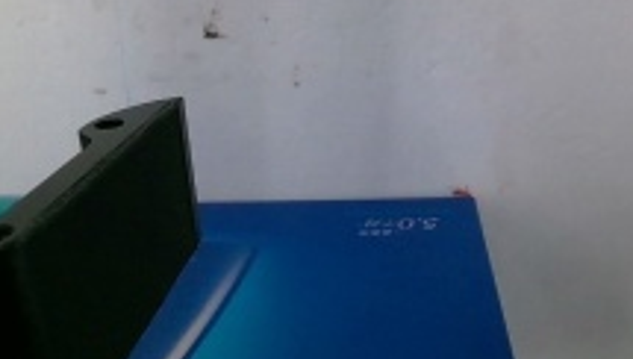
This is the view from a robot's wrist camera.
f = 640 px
> What's the z-distance of the spot at (348, 42) from the camera?
[A] 48.6 cm
[B] 28.4 cm
[B] 28.4 cm
> Depth of the spot at (225, 145) from the viewer?
[A] 31.0 cm
[B] 20.4 cm
[A] 31.0 cm
> What is the true 3D distance from the spot at (239, 98) to the spot at (225, 145)?
[A] 1.3 cm
[B] 2.4 cm
[B] 2.4 cm
> Could you work out the distance between the spot at (490, 116) and the spot at (407, 310)?
[A] 19.8 cm
[B] 6.3 cm
[C] 11.1 cm
[C] 11.1 cm
> Would the spot at (239, 98) be farther from the viewpoint than the spot at (407, 310)?
[A] No
[B] Yes
[B] Yes
> depth of the spot at (490, 116)
[A] 19.5 cm
[B] 28.8 cm
[C] 42.4 cm
[D] 13.3 cm
[B] 28.8 cm
> Please report the distance between the lens and the spot at (225, 313).
[A] 48.2 cm
[B] 22.9 cm
[B] 22.9 cm
